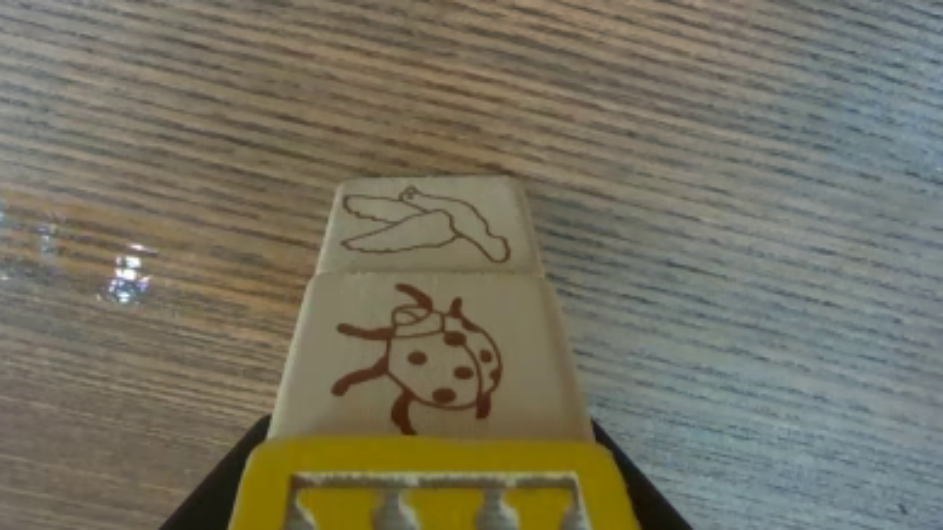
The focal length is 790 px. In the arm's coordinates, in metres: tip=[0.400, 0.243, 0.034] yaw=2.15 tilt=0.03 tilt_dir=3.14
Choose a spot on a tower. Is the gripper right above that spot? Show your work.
Tower: at (426, 365)
Where the gripper would land: (426, 271)
Gap right in the picture ≈ 0.000 m
Gap up in the picture ≈ 0.022 m, ignoring height (the point only appears below the landing spot because of the viewpoint)
Picture right, in the arm's axes = (cos(yaw), sin(yaw)) = (cos(2.15), sin(2.15)) = (-0.547, 0.837)
Picture up, in the arm's axes = (-sin(yaw), cos(yaw)) = (-0.837, -0.547)
Move = gap right * picture right + gap up * picture up = 0.000 * (-0.547, 0.837) + 0.022 * (-0.837, -0.547) = (-0.018, -0.012) m
Goal = tip + move = (0.400, 0.243) + (-0.018, -0.012) = (0.382, 0.231) m
Distance to move = sqrt((-0.018)^2 + (-0.012)^2) = 0.022 m
Lined up (within 0.02 m)? 0.022 >= 0.02, so no
